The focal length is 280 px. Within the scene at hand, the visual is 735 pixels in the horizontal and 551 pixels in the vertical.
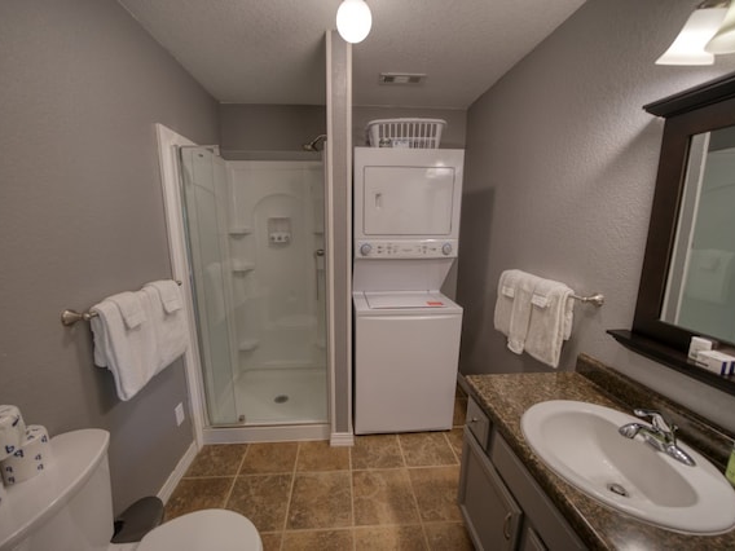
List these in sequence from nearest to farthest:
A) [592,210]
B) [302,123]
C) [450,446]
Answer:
[592,210] < [450,446] < [302,123]

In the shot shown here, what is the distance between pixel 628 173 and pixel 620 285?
0.43 metres

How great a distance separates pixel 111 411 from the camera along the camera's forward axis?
3.67 ft

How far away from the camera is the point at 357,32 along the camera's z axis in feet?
3.50

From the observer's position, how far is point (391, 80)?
1951mm

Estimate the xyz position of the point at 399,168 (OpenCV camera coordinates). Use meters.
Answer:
(0.20, -0.70, 1.85)

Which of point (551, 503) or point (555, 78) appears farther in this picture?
point (555, 78)

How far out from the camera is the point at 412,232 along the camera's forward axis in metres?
1.94

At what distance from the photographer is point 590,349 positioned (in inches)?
50.0

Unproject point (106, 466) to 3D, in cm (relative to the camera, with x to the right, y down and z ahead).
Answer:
(-81, 59, 85)

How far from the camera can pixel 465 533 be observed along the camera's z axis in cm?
138

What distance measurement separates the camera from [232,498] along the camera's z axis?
59.4 inches

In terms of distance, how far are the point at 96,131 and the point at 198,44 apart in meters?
0.84

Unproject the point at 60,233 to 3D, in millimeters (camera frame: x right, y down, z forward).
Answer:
(-1029, -141, 903)

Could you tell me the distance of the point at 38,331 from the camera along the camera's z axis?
832 mm

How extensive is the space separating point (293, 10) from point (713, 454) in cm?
222

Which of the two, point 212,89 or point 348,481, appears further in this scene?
point 212,89

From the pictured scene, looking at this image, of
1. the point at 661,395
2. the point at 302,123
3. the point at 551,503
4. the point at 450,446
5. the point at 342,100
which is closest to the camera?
the point at 551,503

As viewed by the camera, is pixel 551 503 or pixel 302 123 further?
pixel 302 123

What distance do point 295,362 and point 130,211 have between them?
171cm

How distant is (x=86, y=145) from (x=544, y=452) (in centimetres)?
184

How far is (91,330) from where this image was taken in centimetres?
102

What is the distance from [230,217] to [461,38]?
77.9 inches
